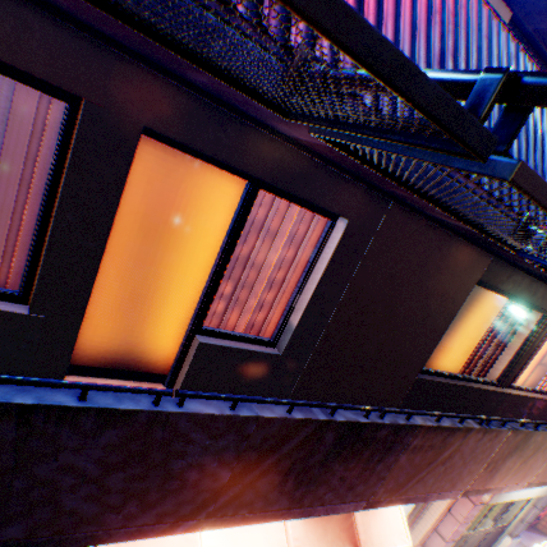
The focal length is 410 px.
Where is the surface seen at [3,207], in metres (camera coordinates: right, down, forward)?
(-2.05, -0.48, 3.11)

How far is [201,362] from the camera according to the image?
411 cm

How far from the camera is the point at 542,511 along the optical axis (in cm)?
1359

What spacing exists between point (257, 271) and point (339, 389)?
2083 mm

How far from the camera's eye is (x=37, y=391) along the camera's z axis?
2.13 m

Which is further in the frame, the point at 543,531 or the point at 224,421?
the point at 543,531

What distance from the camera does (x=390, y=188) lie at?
3.80 metres

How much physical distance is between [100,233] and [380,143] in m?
2.28

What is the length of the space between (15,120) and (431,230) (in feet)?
13.7

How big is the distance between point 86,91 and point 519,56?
3.77m

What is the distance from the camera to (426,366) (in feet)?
23.8

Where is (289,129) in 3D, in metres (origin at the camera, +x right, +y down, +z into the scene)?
(0.11, -1.01, 3.08)

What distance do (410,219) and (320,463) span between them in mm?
2797

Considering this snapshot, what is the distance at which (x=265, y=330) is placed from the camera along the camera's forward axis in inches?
188

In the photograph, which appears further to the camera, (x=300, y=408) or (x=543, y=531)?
(x=543, y=531)

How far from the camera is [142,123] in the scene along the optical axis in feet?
10.0

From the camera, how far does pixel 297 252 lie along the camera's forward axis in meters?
4.58

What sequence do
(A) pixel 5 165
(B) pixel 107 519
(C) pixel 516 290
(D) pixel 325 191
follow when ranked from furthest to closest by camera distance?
(C) pixel 516 290 → (D) pixel 325 191 → (A) pixel 5 165 → (B) pixel 107 519

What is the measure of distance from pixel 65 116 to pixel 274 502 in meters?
3.53

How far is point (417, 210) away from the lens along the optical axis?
4617mm

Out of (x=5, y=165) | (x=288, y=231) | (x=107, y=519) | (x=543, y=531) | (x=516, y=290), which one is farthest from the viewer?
(x=543, y=531)

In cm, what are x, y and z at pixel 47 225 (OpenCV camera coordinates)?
(-171, -35, 311)
